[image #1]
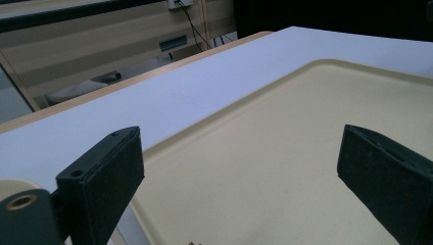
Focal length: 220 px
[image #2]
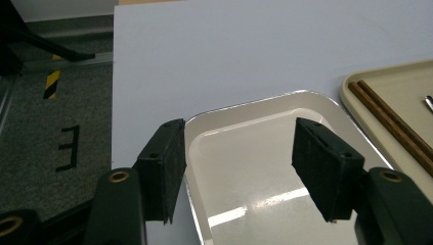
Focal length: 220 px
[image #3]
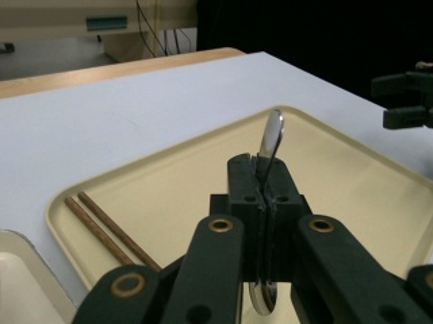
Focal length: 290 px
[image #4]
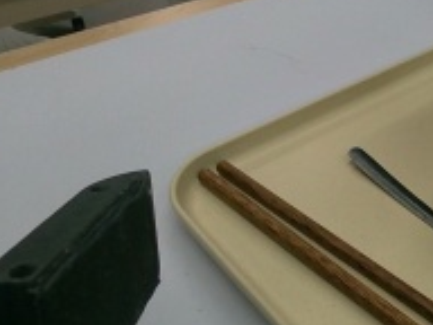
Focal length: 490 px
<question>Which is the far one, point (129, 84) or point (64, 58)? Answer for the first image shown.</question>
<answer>Point (64, 58).</answer>
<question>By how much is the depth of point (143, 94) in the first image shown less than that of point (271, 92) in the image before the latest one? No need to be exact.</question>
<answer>0.15 m.</answer>
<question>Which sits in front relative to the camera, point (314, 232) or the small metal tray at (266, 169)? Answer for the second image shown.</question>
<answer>Point (314, 232).</answer>
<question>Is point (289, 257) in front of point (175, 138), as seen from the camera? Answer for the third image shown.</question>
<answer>Yes.</answer>
